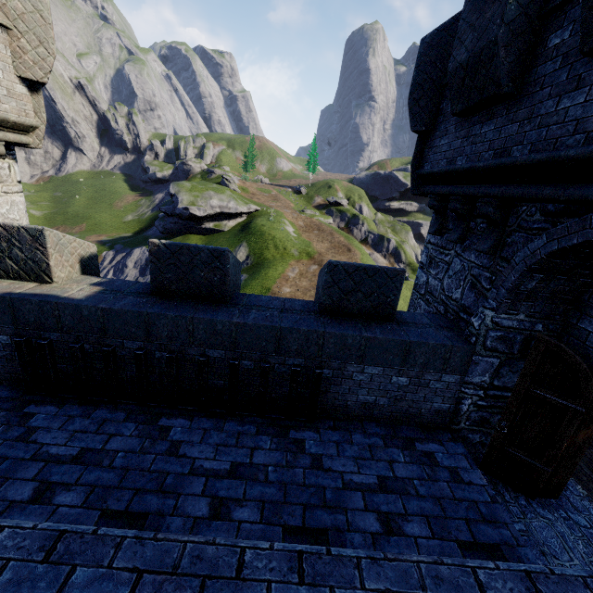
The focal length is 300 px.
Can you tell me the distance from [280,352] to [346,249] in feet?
127

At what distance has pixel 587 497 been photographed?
8.14 m

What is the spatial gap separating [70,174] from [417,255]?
82422 mm

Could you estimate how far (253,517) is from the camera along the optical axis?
358cm

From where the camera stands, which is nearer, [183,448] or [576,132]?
[576,132]

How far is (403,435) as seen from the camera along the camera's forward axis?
16.7 ft

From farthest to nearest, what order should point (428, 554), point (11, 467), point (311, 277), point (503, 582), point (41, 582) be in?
1. point (311, 277)
2. point (11, 467)
3. point (428, 554)
4. point (503, 582)
5. point (41, 582)

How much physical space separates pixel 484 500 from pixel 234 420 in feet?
12.6

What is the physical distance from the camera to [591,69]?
2.98 meters

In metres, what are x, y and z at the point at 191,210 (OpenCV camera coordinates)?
(-14.93, -12.17, 42.09)

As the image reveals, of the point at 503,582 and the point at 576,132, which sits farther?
the point at 576,132

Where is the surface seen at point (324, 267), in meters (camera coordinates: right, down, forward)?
(0.50, -0.51, 5.22)

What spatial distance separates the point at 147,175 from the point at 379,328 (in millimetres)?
80906

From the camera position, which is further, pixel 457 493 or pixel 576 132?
pixel 457 493

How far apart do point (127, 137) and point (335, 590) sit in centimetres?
9485

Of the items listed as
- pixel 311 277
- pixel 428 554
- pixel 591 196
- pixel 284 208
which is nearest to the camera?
pixel 591 196

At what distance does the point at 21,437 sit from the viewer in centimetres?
423

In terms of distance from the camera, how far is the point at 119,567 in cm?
216

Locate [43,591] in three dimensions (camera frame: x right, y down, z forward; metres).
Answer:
(-1.71, 1.99, 2.00)

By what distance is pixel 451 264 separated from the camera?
6047mm

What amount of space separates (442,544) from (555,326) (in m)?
3.54

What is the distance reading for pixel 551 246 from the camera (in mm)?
3668

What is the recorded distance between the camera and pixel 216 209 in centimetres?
4450
